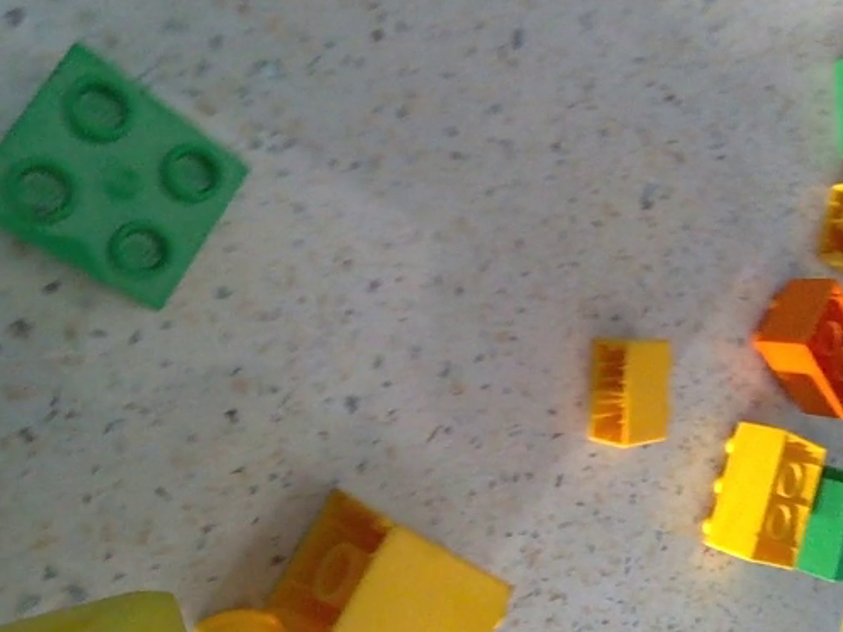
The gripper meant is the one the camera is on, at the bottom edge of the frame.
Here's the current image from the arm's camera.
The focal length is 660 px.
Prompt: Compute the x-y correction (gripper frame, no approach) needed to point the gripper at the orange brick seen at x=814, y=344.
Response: The alignment correction needed for the orange brick seen at x=814, y=344 in the gripper frame is 11.1 centimetres right and 2.2 centimetres down.

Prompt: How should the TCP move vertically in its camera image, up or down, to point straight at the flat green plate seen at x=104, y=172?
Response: In the picture, up.

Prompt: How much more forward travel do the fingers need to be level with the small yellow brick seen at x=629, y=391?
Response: 10.5 centimetres more.

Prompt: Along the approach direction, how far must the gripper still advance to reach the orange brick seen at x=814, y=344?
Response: 15.5 centimetres forward.

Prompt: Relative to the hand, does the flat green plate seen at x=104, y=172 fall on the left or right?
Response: Left, no doubt.

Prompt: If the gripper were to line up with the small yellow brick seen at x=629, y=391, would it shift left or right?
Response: For the small yellow brick seen at x=629, y=391, it's right.

